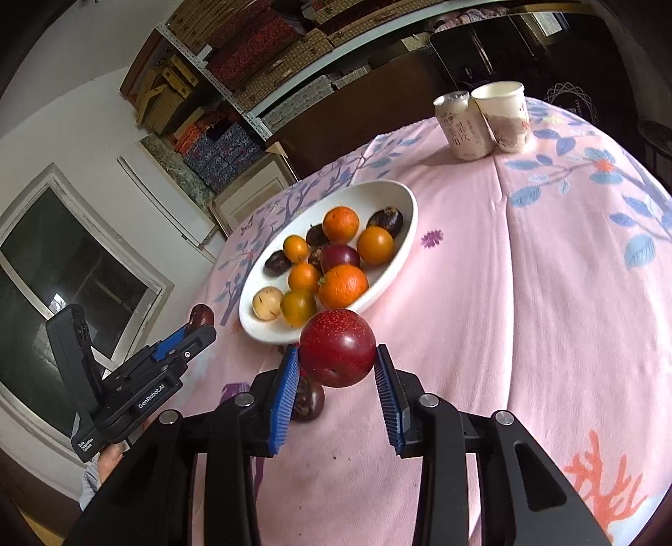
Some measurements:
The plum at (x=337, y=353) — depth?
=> about 10.6 cm
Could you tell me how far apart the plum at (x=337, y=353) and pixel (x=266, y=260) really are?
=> about 30.1 cm
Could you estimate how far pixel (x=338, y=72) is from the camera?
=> about 91.4 cm
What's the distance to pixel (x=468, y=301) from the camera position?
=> about 18.3 cm
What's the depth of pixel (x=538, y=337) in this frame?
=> about 13.0 cm
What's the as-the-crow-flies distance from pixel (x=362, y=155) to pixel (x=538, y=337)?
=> about 48.7 cm
